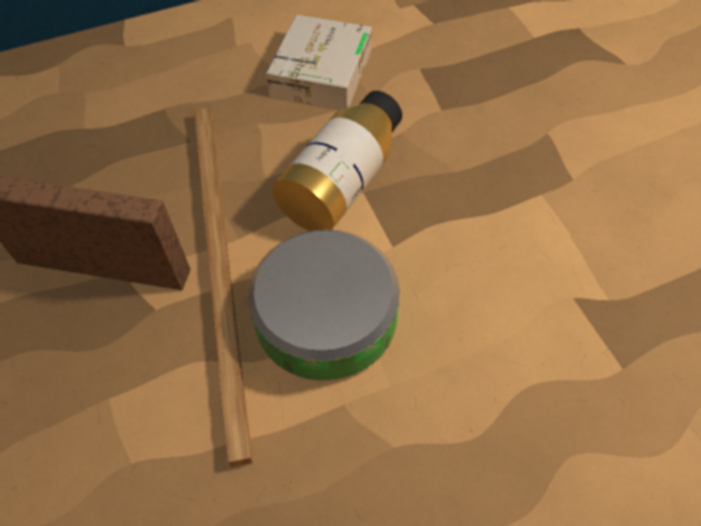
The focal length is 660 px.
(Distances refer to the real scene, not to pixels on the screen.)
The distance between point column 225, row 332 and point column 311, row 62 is 21.9 cm.
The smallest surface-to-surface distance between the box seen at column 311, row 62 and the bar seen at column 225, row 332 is 4.6 cm.
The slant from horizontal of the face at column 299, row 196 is 90 degrees.
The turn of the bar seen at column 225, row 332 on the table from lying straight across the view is 79 degrees.
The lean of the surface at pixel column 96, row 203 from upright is 90 degrees.
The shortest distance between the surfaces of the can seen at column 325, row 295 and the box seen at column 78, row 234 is 4.9 cm.
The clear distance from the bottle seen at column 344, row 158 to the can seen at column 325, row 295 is 1.1 cm.
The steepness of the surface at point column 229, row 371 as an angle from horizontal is 0 degrees.
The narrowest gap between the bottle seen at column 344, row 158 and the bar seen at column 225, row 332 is 3.6 cm.
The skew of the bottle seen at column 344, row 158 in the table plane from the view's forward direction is 33 degrees.
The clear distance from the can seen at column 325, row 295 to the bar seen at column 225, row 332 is 1.1 cm.
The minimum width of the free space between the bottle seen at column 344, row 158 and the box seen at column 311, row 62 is 1.9 cm.
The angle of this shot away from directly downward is 33 degrees.
